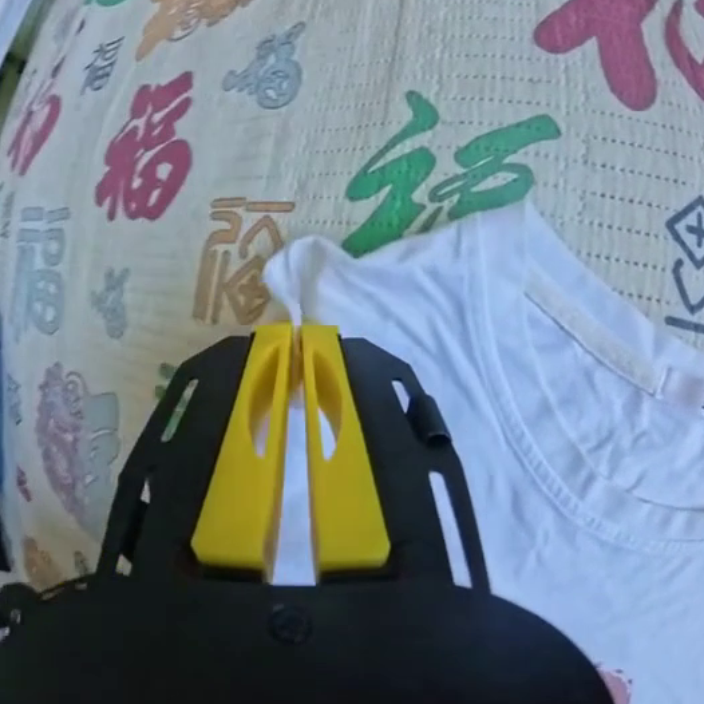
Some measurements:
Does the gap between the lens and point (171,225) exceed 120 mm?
yes

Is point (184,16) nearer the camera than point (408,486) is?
no

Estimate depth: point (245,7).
about 185 mm

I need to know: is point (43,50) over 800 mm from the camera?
no

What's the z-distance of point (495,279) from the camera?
about 136 mm

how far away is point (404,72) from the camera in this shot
about 152 mm

